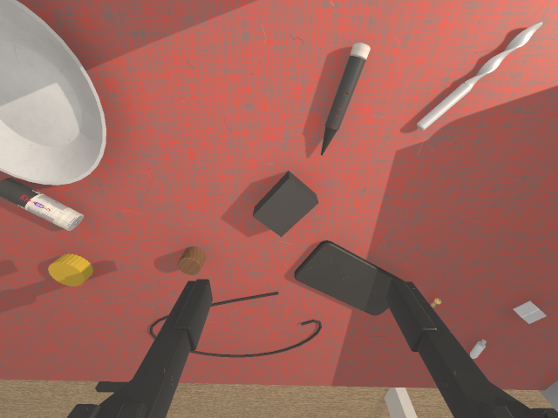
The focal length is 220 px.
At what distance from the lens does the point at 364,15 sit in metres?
0.17

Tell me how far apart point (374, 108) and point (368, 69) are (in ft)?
0.10

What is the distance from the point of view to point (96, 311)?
0.34 metres

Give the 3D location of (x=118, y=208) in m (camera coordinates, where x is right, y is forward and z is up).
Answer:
(-0.180, 0.248, 0.000)

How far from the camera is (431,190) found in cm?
23.4

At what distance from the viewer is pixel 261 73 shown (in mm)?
184

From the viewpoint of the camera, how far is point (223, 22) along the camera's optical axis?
16.8cm

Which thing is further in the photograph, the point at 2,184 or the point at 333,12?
the point at 2,184

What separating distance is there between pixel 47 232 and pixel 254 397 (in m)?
2.44

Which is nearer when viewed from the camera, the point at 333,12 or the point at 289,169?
the point at 333,12

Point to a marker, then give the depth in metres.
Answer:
[344, 91], 0.179 metres

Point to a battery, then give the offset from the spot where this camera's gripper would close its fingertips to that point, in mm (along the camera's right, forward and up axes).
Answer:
(39,204), offset (-255, 108, 48)

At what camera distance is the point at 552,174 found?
224 mm

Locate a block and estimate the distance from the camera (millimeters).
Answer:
(285,204), 220 millimeters

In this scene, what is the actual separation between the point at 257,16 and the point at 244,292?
30.1cm

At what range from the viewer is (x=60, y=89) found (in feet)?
0.62

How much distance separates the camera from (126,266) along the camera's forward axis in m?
0.29

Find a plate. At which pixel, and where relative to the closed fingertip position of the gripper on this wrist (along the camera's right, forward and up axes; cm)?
[44, 104], offset (-21.4, 7.4, 13.5)

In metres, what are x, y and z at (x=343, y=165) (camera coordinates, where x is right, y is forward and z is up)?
(0.065, 0.222, 0.044)

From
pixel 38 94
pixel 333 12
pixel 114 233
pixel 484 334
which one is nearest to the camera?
pixel 333 12

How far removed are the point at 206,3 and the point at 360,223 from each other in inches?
9.47

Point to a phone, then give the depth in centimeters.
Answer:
(346, 278), 28.6 centimeters

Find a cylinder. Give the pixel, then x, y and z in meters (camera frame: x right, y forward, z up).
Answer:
[192,260], at (-0.100, 0.257, -0.060)
